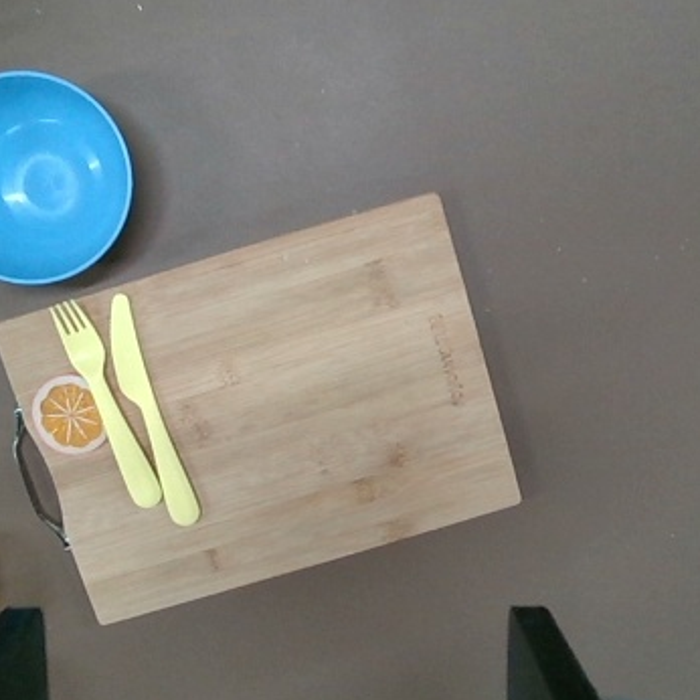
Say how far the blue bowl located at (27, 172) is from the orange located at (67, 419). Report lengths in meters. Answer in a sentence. A string stretched from the blue bowl located at (27, 172) to the orange located at (67, 419) would measure 0.174 m.
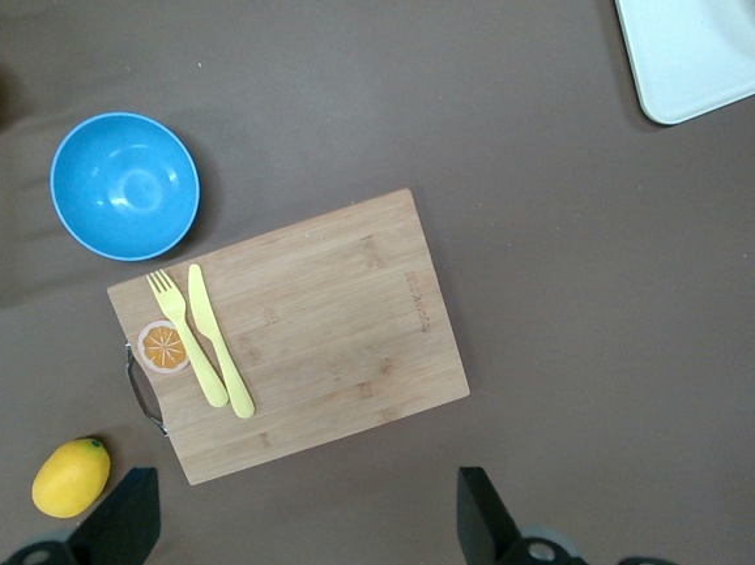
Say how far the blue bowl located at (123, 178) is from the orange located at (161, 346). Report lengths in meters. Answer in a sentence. A string stretched from the blue bowl located at (123, 178) to the orange located at (161, 346) would measure 0.175 m.
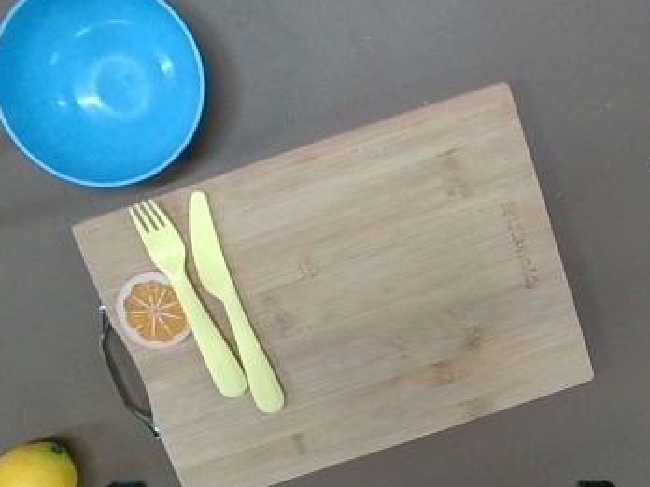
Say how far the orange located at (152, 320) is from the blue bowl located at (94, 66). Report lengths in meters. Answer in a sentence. A string stretched from the orange located at (152, 320) to the blue bowl located at (94, 66) would measure 0.183 m.
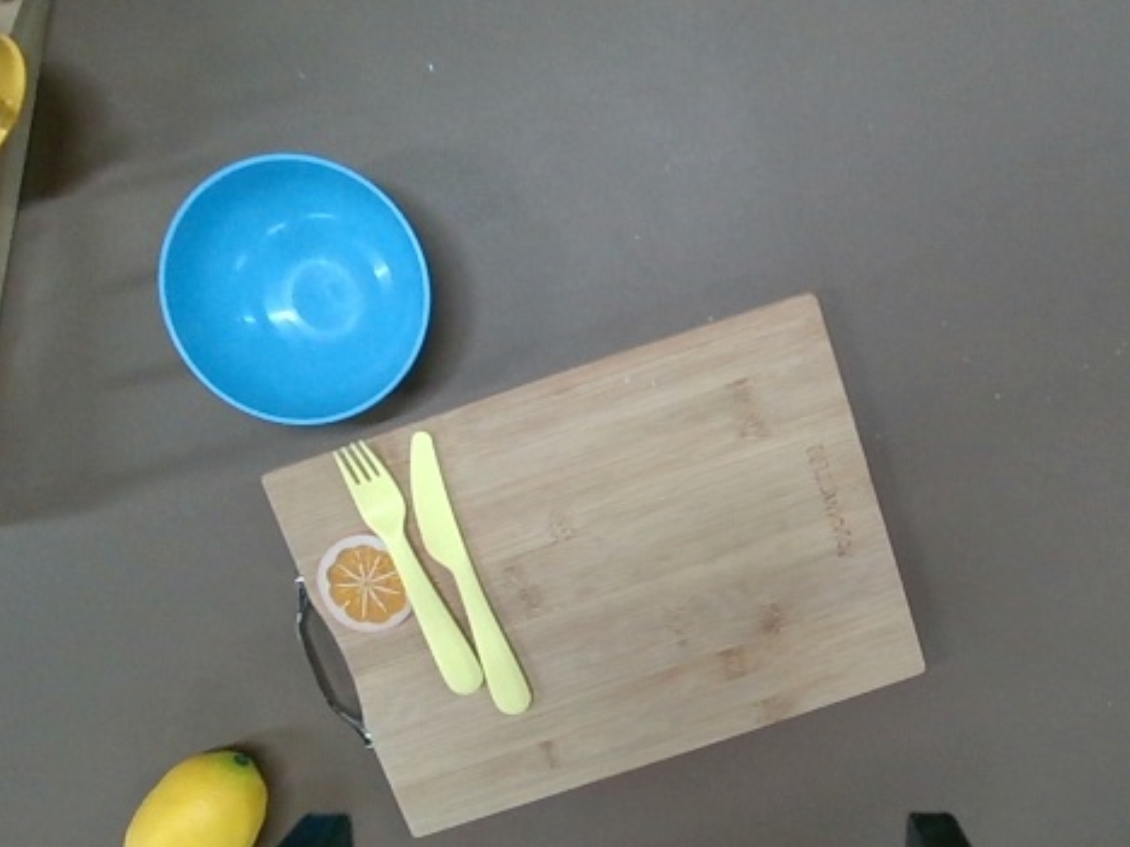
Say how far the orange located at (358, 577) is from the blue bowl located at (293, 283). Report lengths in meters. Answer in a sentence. A string stretched from the orange located at (358, 577) to the blue bowl located at (293, 283) would measure 0.167 m.
